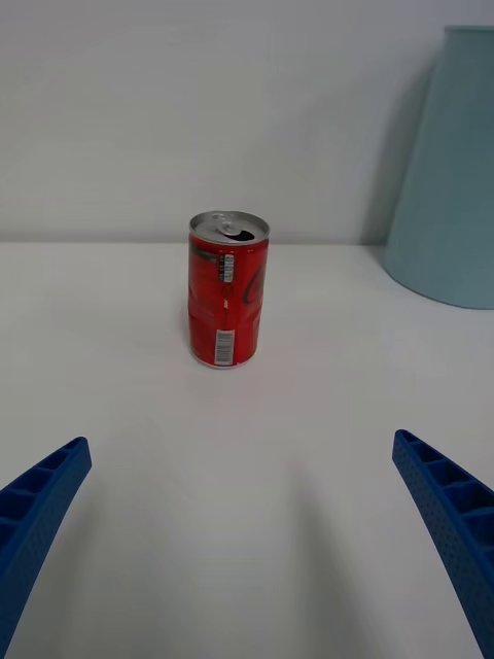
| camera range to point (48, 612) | 0.161 m |
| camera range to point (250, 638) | 0.158 m |
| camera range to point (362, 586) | 0.176 m |
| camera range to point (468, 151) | 0.335 m |
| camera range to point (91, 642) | 0.154 m |
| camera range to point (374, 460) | 0.235 m |
